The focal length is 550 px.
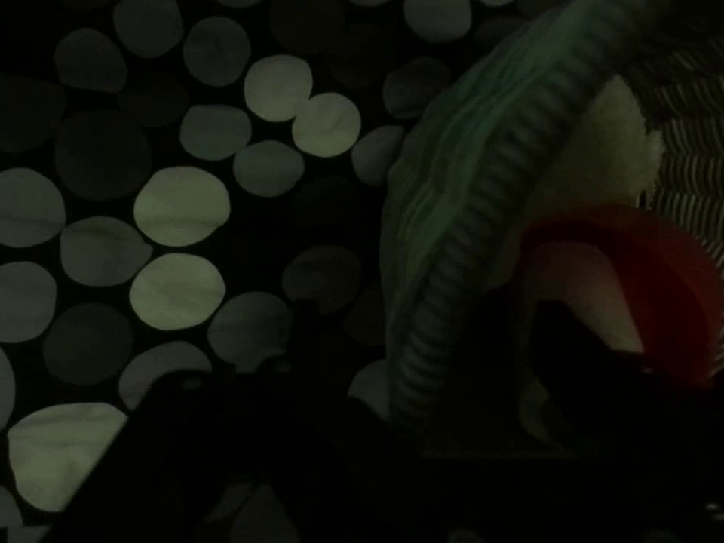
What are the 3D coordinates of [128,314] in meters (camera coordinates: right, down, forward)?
(-0.143, 0.026, 0.329)

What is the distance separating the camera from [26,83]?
0.30m

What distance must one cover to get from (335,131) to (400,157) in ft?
0.14

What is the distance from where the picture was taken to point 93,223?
0.32m

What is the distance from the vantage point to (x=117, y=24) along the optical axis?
0.31 metres

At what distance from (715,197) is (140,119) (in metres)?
0.35

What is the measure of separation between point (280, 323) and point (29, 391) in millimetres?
159

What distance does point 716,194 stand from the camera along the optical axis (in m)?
0.36

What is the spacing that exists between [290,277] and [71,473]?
0.607ft

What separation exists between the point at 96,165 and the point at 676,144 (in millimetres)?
366

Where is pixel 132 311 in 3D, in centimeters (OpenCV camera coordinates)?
(-14.0, 2.5, 32.9)

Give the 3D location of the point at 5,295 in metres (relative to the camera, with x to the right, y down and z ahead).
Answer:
(-0.212, 0.014, 0.316)

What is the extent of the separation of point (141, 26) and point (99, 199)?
102 millimetres

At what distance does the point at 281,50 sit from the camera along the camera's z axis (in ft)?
1.07

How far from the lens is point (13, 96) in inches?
11.95

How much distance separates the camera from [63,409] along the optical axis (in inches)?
12.97

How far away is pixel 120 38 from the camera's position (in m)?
0.31

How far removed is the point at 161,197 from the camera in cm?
32.5
